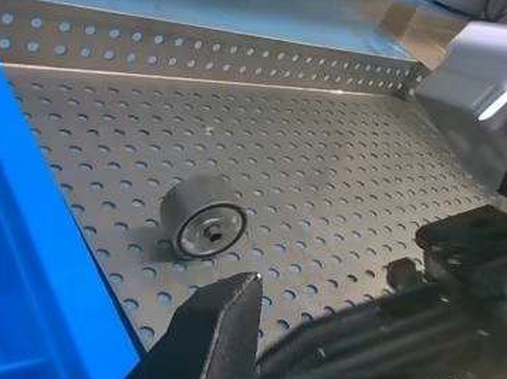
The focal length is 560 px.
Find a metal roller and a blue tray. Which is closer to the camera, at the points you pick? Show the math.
Metal roller: at (203, 216), depth ≈ 25.1 cm
Blue tray: at (2, 345), depth ≈ 17.6 cm
Comparison: 17.6 < 25.1
Answer: blue tray
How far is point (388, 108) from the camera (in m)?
0.514
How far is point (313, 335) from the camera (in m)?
0.174
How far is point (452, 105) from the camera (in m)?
0.135
